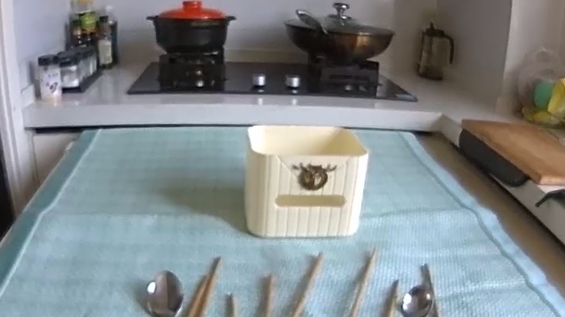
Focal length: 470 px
(1) Width of the cream utensil box @ (303, 172) please. Tell me briefly.
Solution: The physical width of the cream utensil box @ (303, 172) comes out to 16.4 cm.
(2) So how far away from us is the cream utensil box @ (303, 172) in this picture? Tell me briefly.
Solution: From the viewpoint of this photo, the cream utensil box @ (303, 172) is 61.5 cm away.
(3) Of the metal spoon @ (163, 295) and the stove @ (180, 72), which one is farther from the camera? Tell me briefly.
Solution: For the stove @ (180, 72) versus the metal spoon @ (163, 295), the deeper object is the stove.
